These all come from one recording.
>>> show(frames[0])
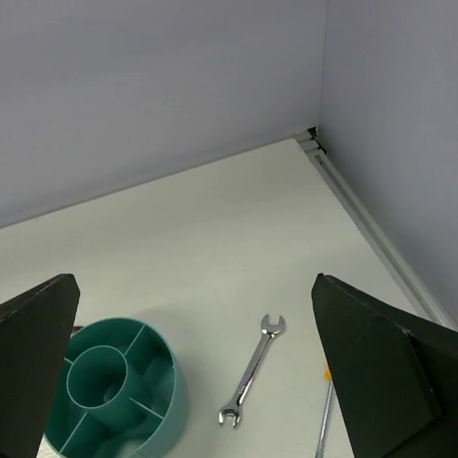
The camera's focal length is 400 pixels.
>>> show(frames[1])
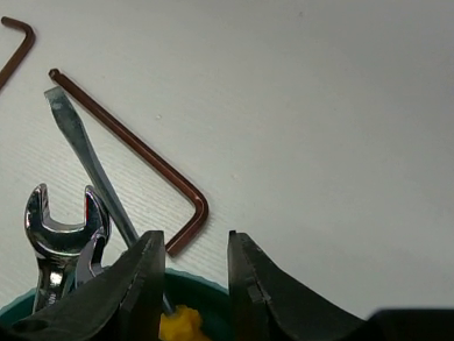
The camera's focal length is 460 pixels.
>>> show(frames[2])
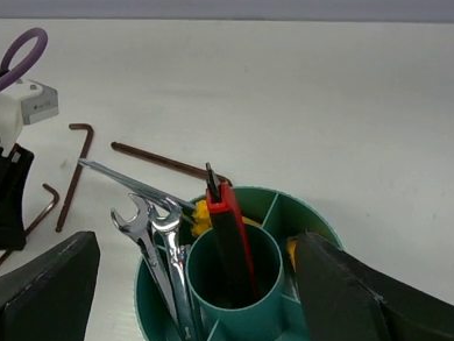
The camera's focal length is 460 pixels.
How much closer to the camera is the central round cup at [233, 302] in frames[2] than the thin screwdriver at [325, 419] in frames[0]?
124 mm.

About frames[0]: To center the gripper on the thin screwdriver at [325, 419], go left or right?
Right.

